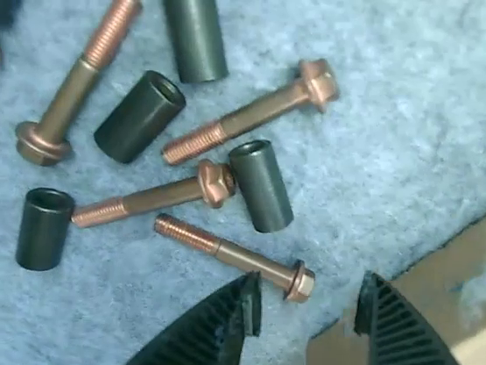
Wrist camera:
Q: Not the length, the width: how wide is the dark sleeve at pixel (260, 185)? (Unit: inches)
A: 0.7 inches.
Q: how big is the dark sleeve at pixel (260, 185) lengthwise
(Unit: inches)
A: 1.5 inches.
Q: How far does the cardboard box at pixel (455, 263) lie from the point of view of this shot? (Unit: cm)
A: 16.2 centimeters.
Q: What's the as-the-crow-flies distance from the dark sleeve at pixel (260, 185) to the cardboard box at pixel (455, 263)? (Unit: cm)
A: 8.6 centimeters.
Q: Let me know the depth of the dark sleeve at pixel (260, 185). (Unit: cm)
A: 15.5 centimeters.
